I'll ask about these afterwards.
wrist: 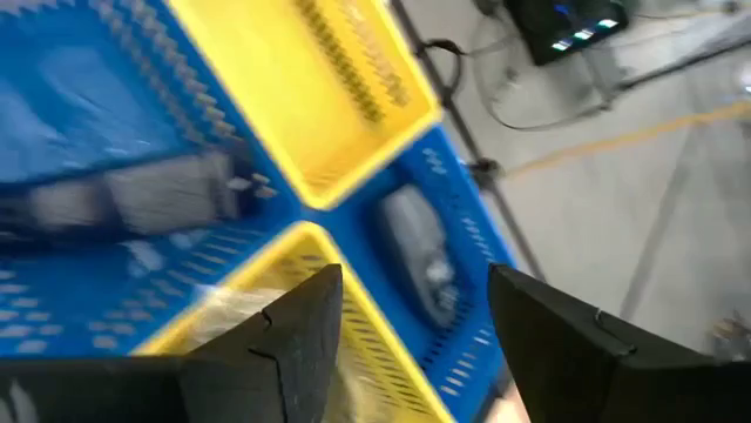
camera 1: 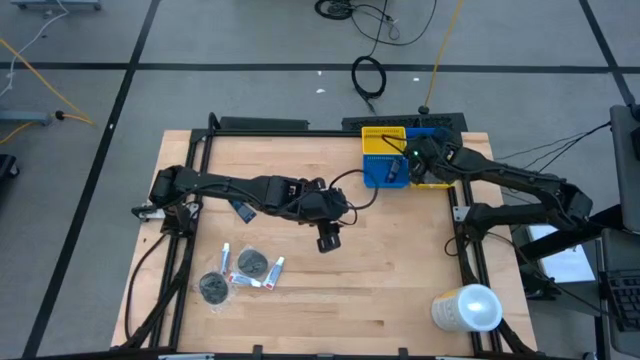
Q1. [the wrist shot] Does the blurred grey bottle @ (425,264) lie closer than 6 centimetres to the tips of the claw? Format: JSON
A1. {"answer": false}

